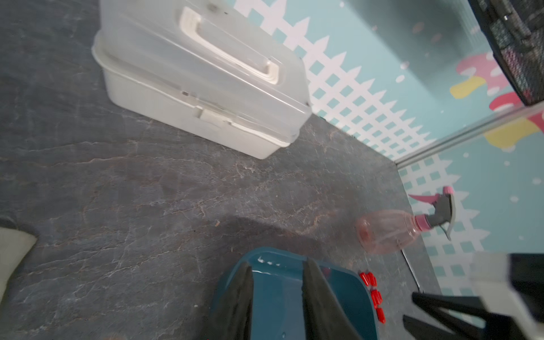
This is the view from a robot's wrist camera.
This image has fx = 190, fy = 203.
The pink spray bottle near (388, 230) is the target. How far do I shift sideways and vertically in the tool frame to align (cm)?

24 cm to the right, then 21 cm down

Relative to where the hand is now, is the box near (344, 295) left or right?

right

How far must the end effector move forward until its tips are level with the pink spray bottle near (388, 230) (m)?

0.23 m

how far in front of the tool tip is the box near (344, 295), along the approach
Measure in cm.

13 cm

